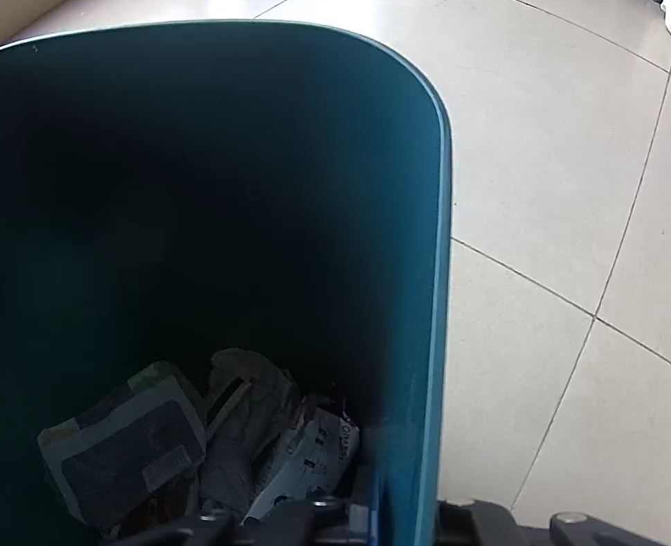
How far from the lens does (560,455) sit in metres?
0.358

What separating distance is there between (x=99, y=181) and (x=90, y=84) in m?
0.059

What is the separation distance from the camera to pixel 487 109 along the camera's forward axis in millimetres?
590

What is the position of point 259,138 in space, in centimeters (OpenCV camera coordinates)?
(-3.1, -5.4, 20.0)

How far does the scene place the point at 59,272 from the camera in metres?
0.257

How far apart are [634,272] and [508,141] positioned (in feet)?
0.678

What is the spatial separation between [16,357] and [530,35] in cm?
78.9

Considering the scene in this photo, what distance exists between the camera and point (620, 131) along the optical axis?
23.25 inches

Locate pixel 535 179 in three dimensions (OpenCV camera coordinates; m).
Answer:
(0.213, -0.107, 0.526)

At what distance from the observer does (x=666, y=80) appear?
68.8cm

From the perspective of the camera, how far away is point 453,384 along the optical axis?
1.290 ft

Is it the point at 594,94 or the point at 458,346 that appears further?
the point at 594,94

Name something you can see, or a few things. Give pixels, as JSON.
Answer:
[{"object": "grey-and-white snack bag", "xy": [127, 439]}]

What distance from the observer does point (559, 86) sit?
2.085 ft

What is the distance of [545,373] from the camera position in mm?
398

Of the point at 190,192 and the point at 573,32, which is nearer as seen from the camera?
the point at 190,192

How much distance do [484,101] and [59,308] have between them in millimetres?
528

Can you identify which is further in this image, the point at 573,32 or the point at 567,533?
the point at 573,32
